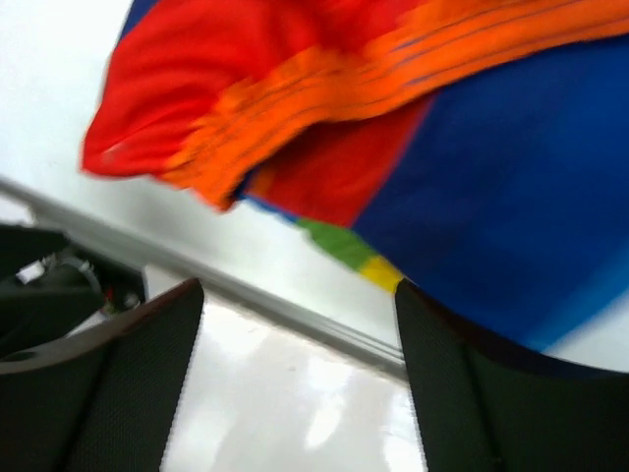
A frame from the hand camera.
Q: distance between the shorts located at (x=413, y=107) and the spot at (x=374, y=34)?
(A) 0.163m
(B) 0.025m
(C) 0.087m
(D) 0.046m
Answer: D
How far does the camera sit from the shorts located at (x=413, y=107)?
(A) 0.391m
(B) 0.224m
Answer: B
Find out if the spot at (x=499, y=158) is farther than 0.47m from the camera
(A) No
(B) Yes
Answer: A
